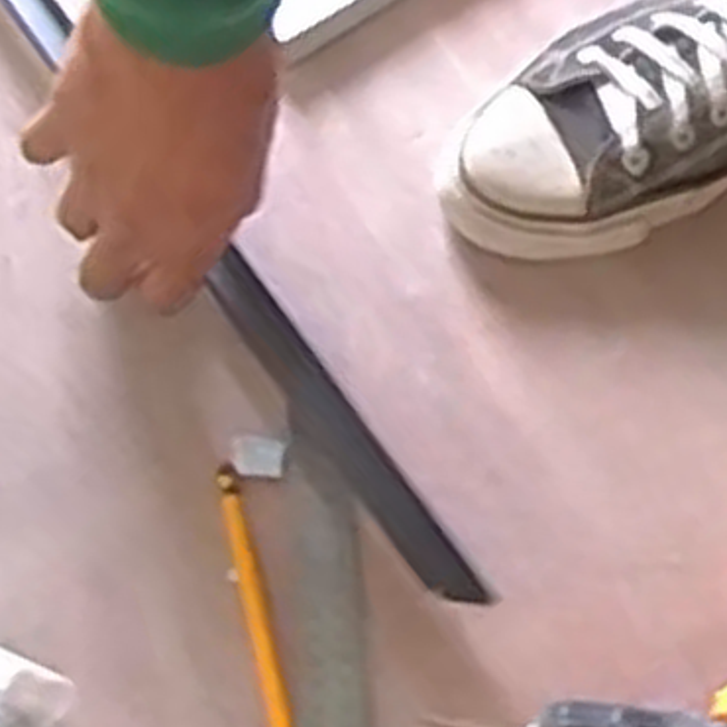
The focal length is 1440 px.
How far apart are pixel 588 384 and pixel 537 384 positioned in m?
0.02

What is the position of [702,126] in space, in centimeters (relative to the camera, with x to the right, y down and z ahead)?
(14.8, -10.3, 63.9)

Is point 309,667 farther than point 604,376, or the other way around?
point 604,376

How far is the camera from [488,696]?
0.55m

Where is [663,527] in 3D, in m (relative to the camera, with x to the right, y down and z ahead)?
(0.126, 0.069, 0.600)

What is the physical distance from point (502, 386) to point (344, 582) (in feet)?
0.38

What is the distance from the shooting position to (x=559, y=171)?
2.138ft

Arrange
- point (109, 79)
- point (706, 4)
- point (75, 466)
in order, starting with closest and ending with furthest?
1. point (109, 79)
2. point (75, 466)
3. point (706, 4)

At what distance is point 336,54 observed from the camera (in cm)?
72.0

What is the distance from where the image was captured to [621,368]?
638 millimetres

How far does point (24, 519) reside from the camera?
0.59m

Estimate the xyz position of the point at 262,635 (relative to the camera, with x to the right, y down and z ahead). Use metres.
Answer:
(-0.040, 0.108, 0.568)

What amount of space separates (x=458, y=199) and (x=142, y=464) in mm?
181

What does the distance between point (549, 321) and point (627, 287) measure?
43 millimetres

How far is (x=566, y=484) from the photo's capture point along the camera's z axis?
1.984ft

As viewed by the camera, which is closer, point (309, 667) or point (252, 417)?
point (309, 667)

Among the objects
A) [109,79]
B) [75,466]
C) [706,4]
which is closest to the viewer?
[109,79]

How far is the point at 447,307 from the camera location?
2.134ft

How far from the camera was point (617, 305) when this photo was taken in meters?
0.66

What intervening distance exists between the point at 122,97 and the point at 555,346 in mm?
219

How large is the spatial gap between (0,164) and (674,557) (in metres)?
0.35

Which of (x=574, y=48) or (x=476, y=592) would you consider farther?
(x=574, y=48)

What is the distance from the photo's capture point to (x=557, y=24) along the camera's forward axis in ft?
2.41
